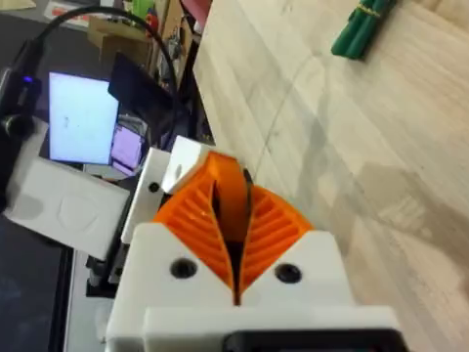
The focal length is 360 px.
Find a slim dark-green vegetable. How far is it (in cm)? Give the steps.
Location: (362, 27)
Edges: (347, 18), (376, 34)
Size in pixels = √((376 - 347)² + (34 - 18)²) = 33 px
Physical size ≈ 2.9 cm
Depth = focal length · physical size / size in pixels = 360 · 2.9 / 33 = 31.6 cm
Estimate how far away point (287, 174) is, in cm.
43.2
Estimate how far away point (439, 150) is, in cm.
24.9
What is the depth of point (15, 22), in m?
2.69
